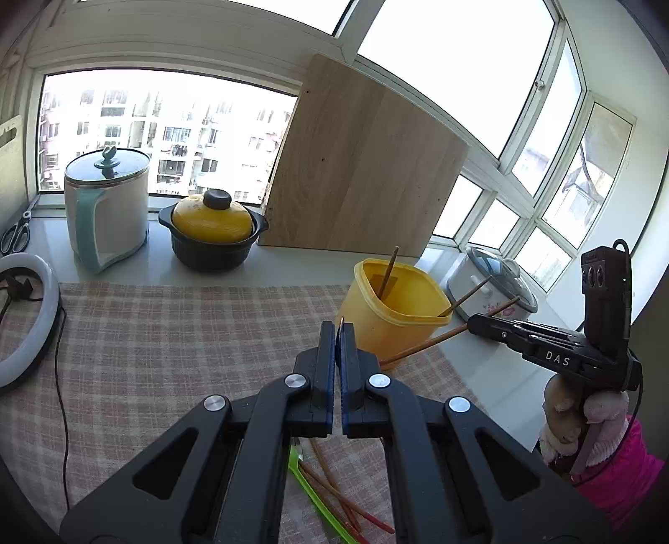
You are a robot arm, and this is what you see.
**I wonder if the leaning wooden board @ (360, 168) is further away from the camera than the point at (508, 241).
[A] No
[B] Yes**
[A]

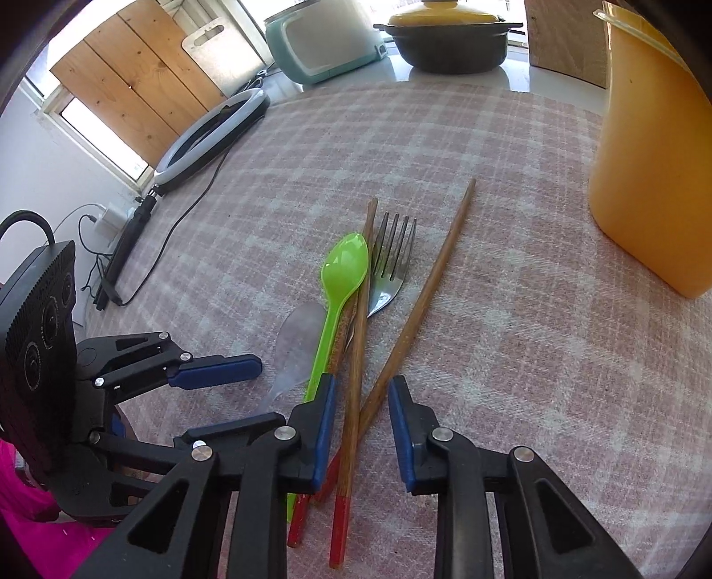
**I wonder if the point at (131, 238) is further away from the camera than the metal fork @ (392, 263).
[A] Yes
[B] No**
[A]

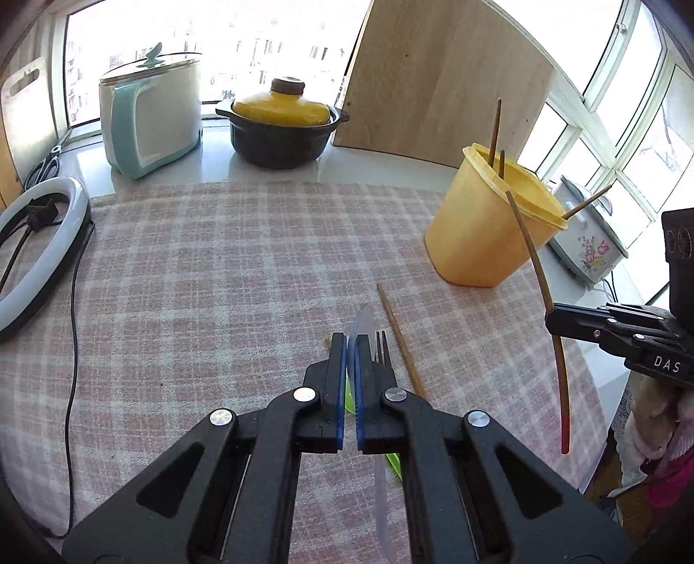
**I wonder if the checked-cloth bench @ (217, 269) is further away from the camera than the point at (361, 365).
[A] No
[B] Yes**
[B]

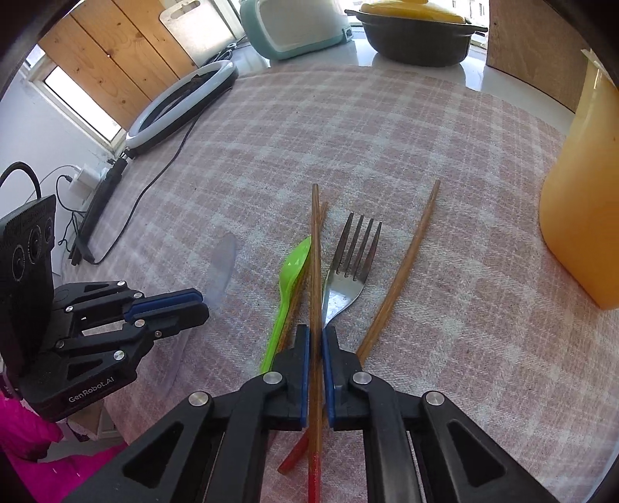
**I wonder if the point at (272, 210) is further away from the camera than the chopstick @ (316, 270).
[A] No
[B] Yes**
[B]

